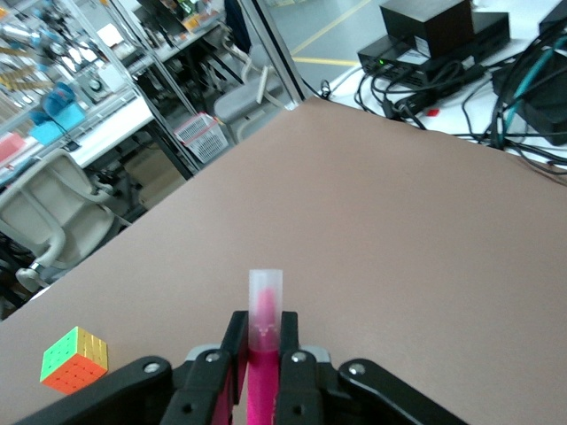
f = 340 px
The spot at pixel 201,254: less than 40 centimetres from camera? Return JSON. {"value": false}
Determine whether the magenta-pink marker at 263,341 is positioned at a distance of less than 7 centimetres from the camera. Return JSON. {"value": false}
Estimate the camera's range to the spot at pixel 153,252. I need it in centimeters. Return JSON. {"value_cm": 68.8}
What depth would a depth sensor at the camera report for the spot at pixel 73,241? I need it in centimeters. Return JSON. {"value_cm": 163.4}
How far is the spot at pixel 50,174 from where the picture was taken? I need it in centimeters. Return JSON. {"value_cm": 146.4}
What distance is the spot at pixel 541,195 from the camera at? I need it in centimeters. Return JSON. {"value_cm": 37.7}
